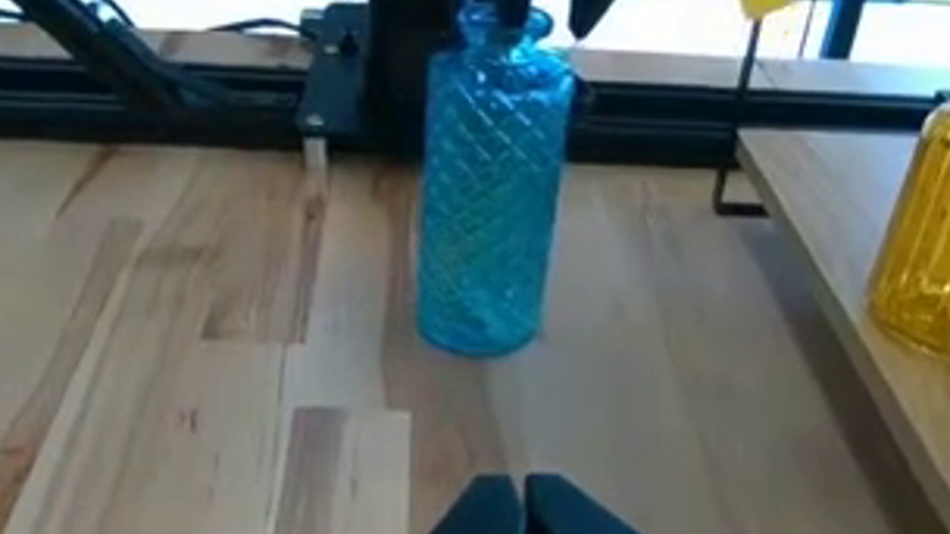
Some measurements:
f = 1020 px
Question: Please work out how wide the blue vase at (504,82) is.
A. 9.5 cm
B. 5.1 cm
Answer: B. 5.1 cm

